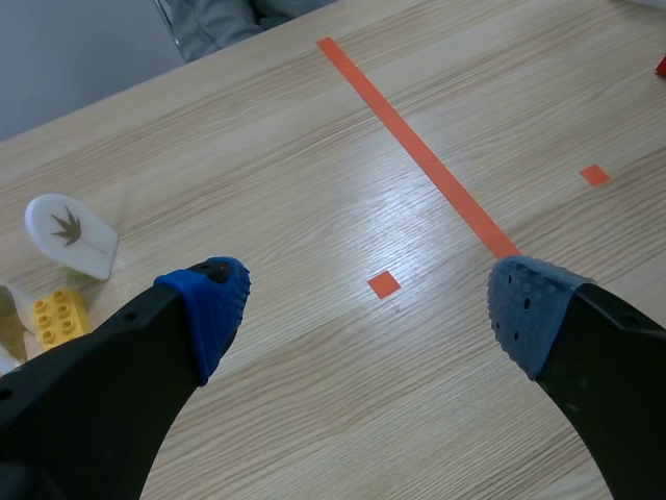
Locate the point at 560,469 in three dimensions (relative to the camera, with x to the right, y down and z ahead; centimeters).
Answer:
(14.6, 13.7, 26.2)

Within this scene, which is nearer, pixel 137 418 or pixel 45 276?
pixel 137 418

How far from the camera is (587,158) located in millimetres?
374

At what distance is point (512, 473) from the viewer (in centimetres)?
26.5

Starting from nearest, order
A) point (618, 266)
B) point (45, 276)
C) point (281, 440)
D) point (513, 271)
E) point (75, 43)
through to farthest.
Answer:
point (513, 271)
point (281, 440)
point (618, 266)
point (45, 276)
point (75, 43)

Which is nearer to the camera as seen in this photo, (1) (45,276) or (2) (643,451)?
(2) (643,451)

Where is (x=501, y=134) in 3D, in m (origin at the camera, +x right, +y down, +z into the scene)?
(0.163, -0.122, 0.401)

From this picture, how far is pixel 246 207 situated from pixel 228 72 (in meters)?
0.21

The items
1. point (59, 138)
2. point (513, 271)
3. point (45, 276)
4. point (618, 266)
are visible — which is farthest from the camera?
point (59, 138)

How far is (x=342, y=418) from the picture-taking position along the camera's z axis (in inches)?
11.59

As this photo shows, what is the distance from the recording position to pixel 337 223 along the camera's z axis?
0.38 meters

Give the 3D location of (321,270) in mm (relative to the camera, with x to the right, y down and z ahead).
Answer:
(-13, 11, 355)

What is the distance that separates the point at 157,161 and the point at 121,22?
0.47m

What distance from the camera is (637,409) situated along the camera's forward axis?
7.4 cm

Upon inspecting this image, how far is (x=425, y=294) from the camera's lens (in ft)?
1.09

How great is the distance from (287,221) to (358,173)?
0.08 m

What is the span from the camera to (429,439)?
0.921 ft

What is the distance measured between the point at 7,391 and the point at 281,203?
33.9cm

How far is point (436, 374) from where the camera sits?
0.986 feet

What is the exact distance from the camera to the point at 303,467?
282 millimetres

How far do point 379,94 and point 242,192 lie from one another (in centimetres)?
18.6

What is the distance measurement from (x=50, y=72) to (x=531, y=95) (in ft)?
2.65
